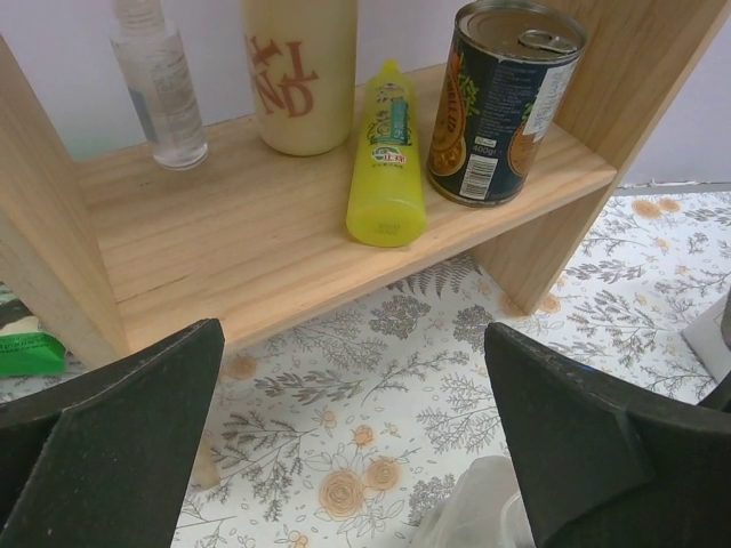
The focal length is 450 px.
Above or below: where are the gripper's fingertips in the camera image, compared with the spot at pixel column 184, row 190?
below
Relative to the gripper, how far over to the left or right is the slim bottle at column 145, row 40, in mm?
left: 123 mm
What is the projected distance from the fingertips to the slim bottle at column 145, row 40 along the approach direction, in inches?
7.5 in
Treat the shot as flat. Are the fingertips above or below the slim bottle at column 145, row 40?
below
